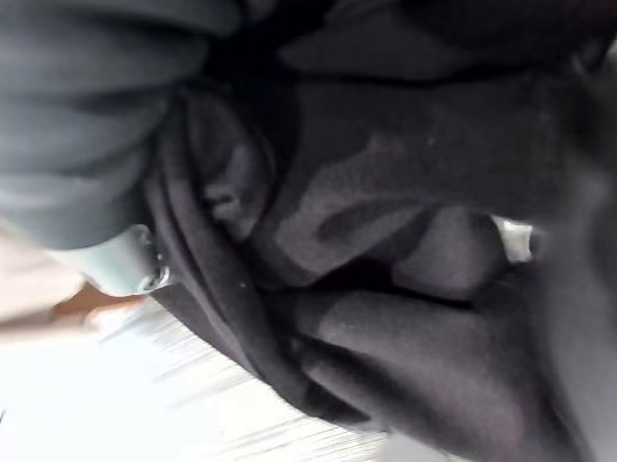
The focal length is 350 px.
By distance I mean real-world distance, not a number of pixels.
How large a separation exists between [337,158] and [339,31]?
2.4 centimetres

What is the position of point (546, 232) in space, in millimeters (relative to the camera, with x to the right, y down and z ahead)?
(45, 1, 70)

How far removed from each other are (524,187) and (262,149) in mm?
52

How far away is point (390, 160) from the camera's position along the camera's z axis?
0.232 ft

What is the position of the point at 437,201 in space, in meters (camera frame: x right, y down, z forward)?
(0.026, -0.006, 0.074)

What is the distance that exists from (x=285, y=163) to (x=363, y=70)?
25 mm

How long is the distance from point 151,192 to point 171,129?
1.5cm

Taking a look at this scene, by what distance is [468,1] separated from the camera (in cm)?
8.2

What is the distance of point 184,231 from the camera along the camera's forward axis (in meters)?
0.074

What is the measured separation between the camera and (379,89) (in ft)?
0.240

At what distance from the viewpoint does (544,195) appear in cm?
6.9

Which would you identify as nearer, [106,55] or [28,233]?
[106,55]

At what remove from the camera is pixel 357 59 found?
75 millimetres

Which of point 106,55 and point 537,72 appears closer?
point 106,55

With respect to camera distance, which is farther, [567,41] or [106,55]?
[567,41]

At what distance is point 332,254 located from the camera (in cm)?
7.9

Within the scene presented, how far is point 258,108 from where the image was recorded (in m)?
0.077

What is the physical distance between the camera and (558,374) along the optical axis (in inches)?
2.61

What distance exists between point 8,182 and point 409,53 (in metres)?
0.081

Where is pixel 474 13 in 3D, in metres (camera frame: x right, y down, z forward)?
(0.036, -0.047, 0.082)
